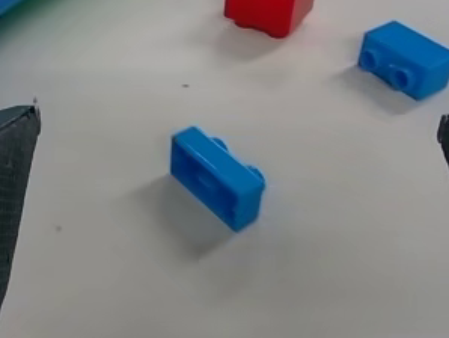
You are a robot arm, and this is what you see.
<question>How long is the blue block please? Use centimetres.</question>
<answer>3.5 centimeters</answer>
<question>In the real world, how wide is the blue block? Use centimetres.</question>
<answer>1.8 centimeters</answer>
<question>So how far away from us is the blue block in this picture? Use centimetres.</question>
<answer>17.1 centimeters</answer>
